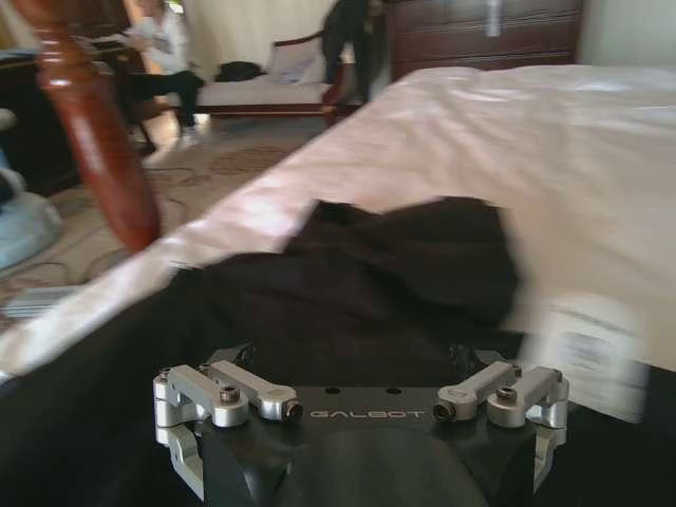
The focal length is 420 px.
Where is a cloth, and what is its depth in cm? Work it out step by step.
Position in the image: (170, 52)
Edges: (149, 57), (184, 25)
Span in the image = sqrt((184 - 149)^2 + (57 - 25)^2) = 47 px
True span: about 36.9 cm
Depth = focal length * true span / span in the image = 420 * 36.9 / 47 = 329.7 cm
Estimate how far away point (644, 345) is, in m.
0.318
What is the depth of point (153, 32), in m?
3.116
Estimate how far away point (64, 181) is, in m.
2.726
